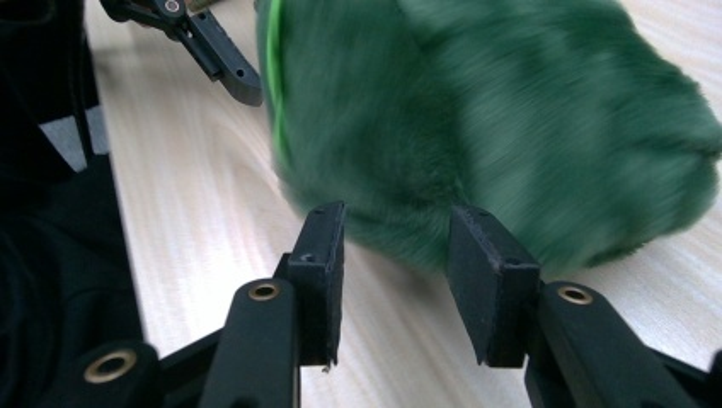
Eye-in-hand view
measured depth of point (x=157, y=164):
23 cm
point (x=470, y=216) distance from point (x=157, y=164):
21 cm
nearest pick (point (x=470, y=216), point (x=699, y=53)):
point (x=470, y=216)
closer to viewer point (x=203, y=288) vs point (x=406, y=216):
point (x=406, y=216)
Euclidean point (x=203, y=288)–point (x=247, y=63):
13 cm
